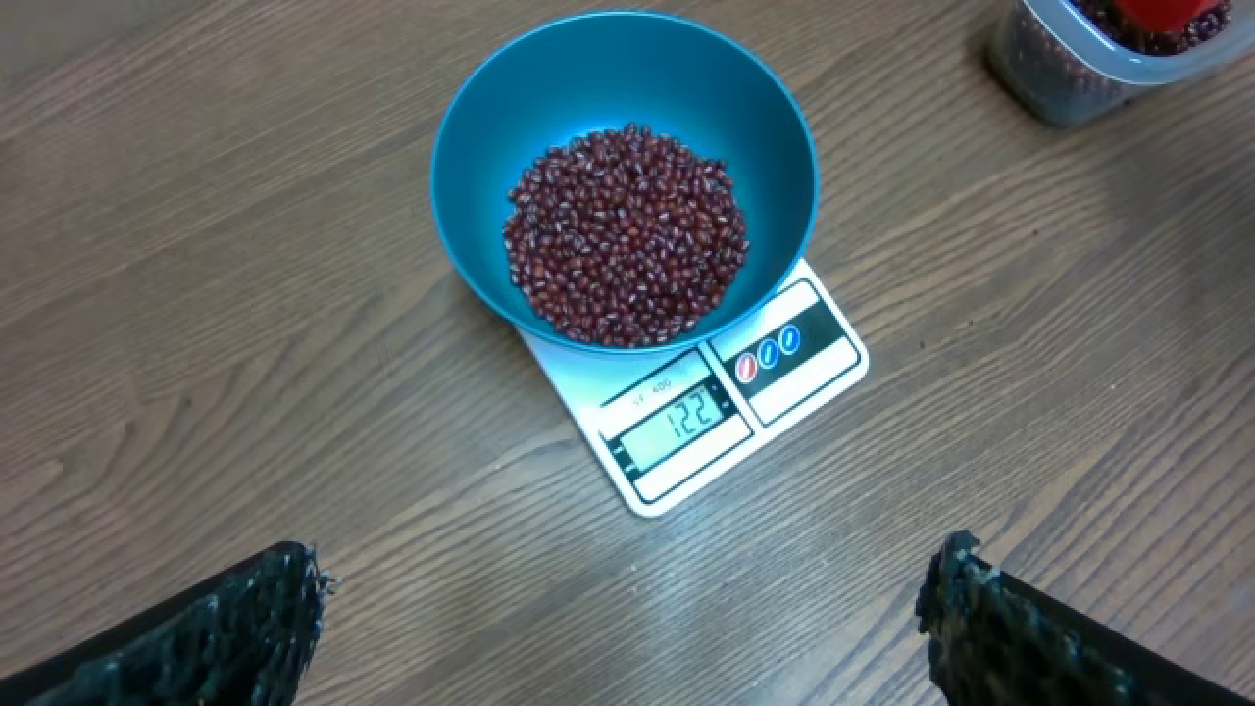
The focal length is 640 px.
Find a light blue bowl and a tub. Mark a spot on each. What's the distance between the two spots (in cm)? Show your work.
Light blue bowl: at (589, 83), depth ≈ 32.8 cm
Tub: at (1089, 48), depth ≈ 33.8 cm
Gap in the image plane ≈ 26.8 cm
Depth gap = 33.8 - 32.8 = 1.0 cm
Distance = √(gap in the image plane² + depth gap²) = √(26.8² + 1.0²) = 26.8 cm
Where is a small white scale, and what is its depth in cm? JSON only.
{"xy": [730, 401], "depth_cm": 33.3}
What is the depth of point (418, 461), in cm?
33.9
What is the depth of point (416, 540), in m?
0.328
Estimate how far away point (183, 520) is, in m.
0.329
